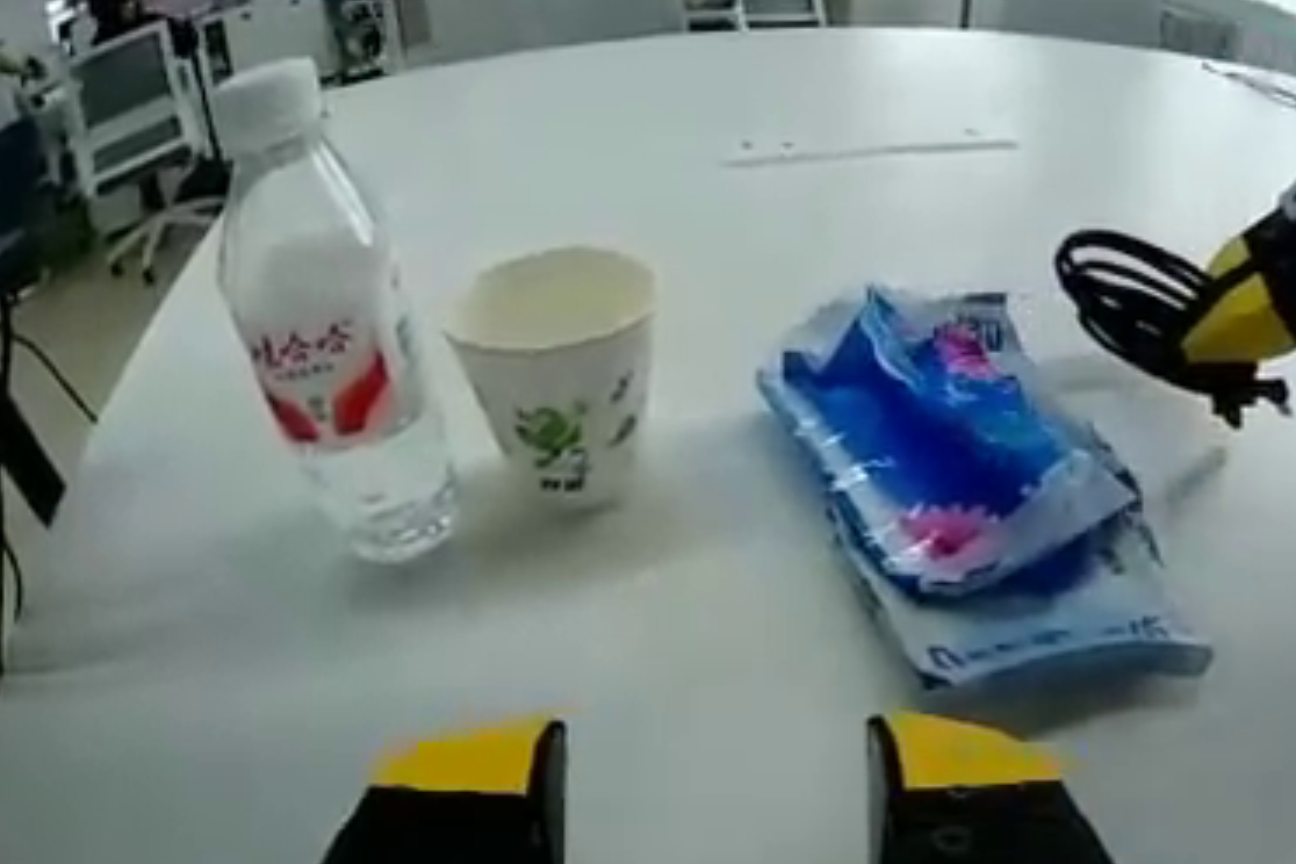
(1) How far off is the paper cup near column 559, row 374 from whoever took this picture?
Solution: Approx. 0.229 m.
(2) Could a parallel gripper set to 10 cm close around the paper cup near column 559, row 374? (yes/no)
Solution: Yes.
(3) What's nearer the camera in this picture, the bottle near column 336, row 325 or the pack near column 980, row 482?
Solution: The bottle.
